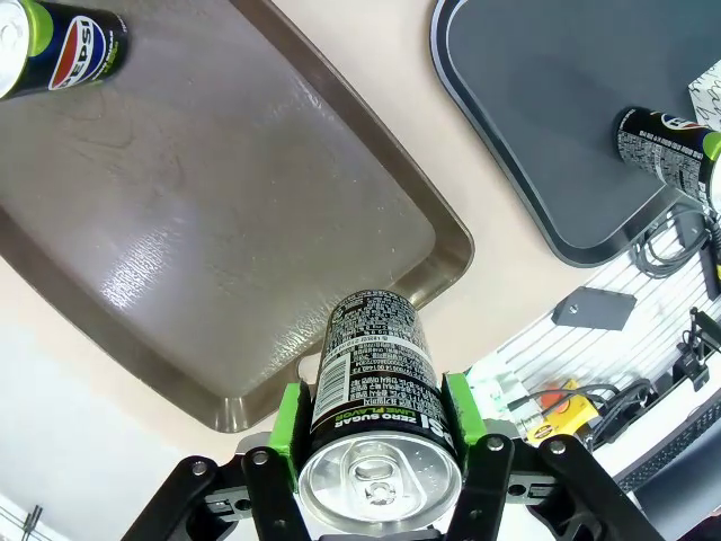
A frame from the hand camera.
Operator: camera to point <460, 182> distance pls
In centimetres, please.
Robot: 28.6cm
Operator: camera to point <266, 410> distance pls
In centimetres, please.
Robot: 35.2cm
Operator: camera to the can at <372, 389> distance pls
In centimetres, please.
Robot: 12.0cm
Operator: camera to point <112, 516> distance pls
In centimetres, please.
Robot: 51.7cm
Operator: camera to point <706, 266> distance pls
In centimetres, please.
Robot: 54.8cm
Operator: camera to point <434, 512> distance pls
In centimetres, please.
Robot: 10.8cm
